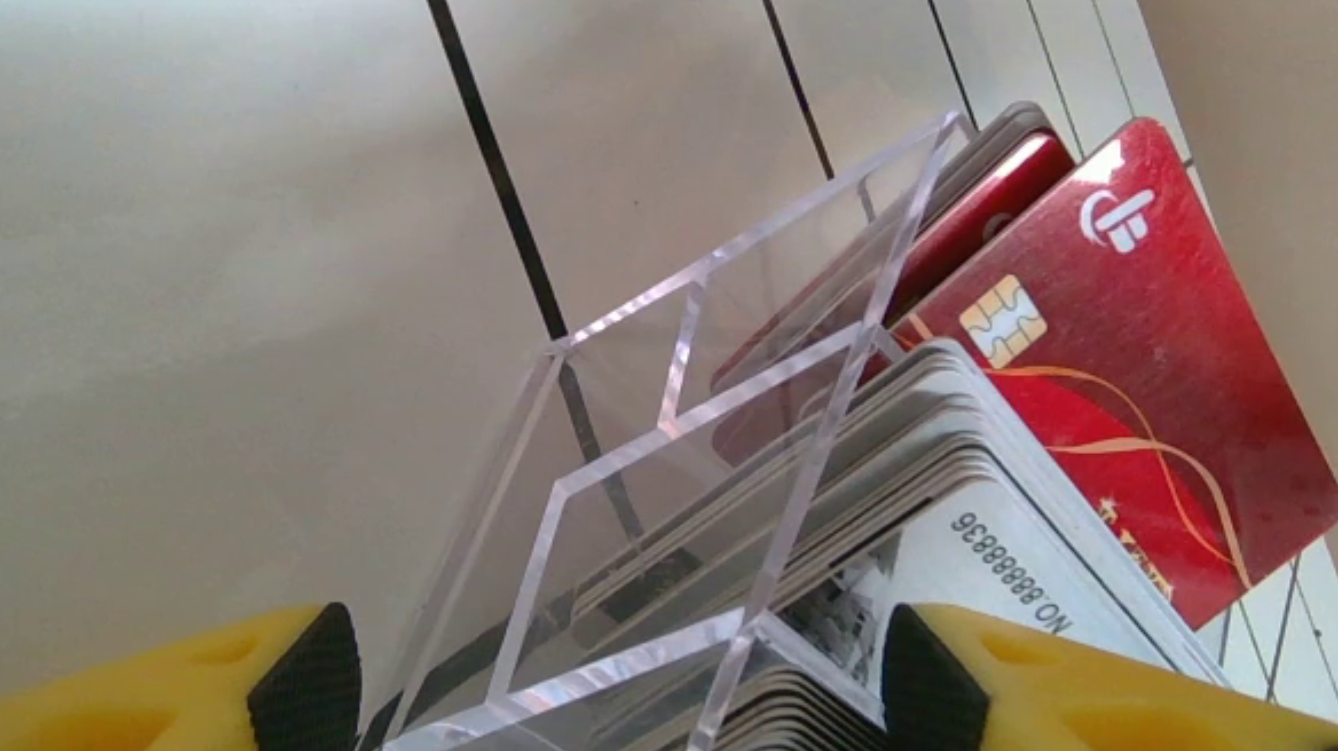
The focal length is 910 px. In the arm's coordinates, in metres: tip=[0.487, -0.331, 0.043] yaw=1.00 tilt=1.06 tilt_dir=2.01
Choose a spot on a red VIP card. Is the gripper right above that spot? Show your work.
Red VIP card: at (1103, 312)
Where the gripper would land: (616, 648)
Offset right in the image ~ 0.043 m
Offset up in the image ~ 0.038 m
Image right, in the arm's axes = (cos(yaw), sin(yaw)) = (cos(1.00), sin(1.00)) = (0.540, 0.841)
Image up, in the arm's axes = (-sin(yaw), cos(yaw)) = (-0.841, 0.540)
Move = offset right * image right + offset up * image up = 0.043 * (0.540, 0.841) + 0.038 * (-0.841, 0.540) = (-0.009, 0.057) m
Target = tip + move = (0.487, -0.331) + (-0.009, 0.057) = (0.478, -0.274) m
Distance to move = sqrt((-0.009)**2 + 0.057**2) = 0.058 m
Lined up (within 0.02 m)? 0.058 >= 0.02, so no
